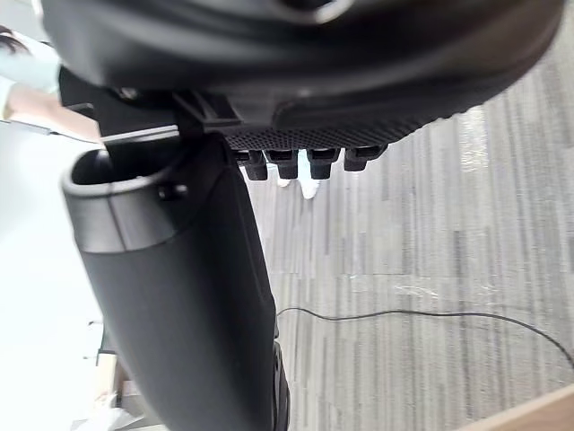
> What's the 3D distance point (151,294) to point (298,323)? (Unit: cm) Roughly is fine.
approximately 135 centimetres
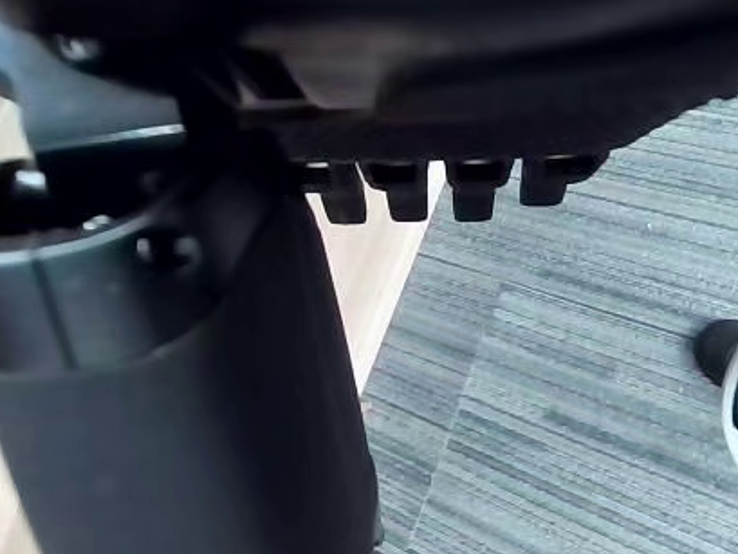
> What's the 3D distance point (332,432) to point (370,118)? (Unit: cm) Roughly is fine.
approximately 4 centimetres
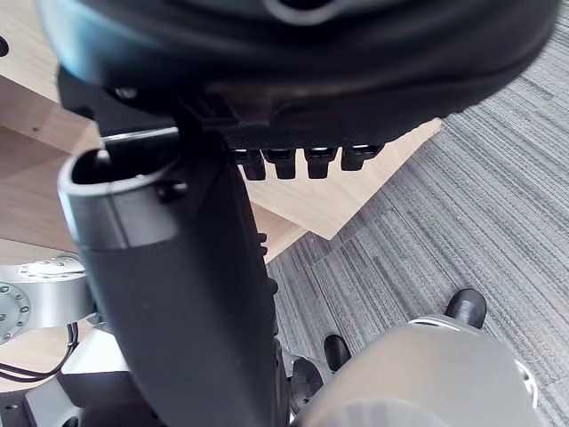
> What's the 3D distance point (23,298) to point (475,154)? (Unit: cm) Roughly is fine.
approximately 85 centimetres
